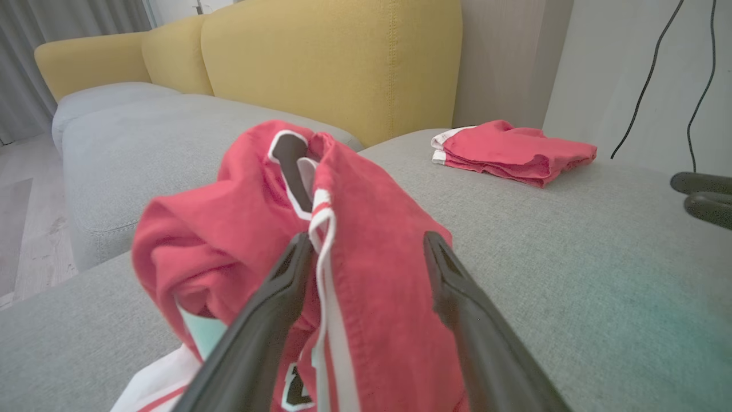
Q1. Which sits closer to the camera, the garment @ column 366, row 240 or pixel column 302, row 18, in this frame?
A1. the garment @ column 366, row 240

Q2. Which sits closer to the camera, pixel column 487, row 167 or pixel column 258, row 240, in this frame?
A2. pixel column 258, row 240

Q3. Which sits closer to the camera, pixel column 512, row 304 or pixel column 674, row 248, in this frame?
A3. pixel column 512, row 304

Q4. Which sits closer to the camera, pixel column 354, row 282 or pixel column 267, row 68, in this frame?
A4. pixel column 354, row 282

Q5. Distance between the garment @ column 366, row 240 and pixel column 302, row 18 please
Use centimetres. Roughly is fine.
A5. 81 centimetres

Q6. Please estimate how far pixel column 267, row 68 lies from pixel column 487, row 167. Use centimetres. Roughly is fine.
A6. 84 centimetres

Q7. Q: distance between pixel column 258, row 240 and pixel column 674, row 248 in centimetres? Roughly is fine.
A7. 34 centimetres

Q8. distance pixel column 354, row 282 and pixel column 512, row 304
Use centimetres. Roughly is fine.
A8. 14 centimetres

